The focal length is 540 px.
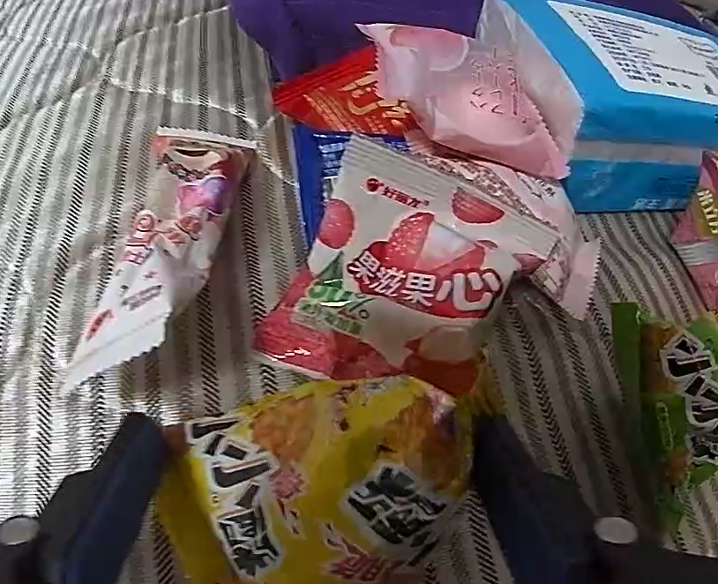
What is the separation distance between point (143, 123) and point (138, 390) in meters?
0.12

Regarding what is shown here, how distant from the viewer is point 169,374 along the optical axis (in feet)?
0.46

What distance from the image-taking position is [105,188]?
180 mm

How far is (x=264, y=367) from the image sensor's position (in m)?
0.15

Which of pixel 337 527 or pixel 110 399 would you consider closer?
pixel 337 527

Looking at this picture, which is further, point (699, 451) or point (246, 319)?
point (246, 319)

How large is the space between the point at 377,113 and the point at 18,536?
17.0 centimetres

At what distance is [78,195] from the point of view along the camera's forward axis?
0.578 ft

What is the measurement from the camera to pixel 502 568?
124 millimetres

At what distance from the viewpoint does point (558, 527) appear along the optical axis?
0.08 metres

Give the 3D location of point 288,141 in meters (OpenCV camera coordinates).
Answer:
(-0.027, -0.060, 0.208)

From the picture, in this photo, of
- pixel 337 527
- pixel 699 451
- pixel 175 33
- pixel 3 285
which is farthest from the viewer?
pixel 175 33

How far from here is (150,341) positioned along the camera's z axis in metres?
0.10

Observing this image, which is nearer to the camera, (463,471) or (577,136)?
(463,471)

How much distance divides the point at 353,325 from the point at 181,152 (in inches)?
3.07

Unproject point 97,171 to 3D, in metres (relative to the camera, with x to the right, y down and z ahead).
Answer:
(-0.098, -0.045, 0.184)

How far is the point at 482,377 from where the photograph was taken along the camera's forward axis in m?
0.14

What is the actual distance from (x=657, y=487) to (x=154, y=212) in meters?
0.17

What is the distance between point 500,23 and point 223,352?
0.17m

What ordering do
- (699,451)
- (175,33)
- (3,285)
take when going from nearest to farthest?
1. (699,451)
2. (3,285)
3. (175,33)

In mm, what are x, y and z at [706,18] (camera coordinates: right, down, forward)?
(345, -261, 397)

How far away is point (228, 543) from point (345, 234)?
8.8 centimetres

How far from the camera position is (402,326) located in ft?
0.46
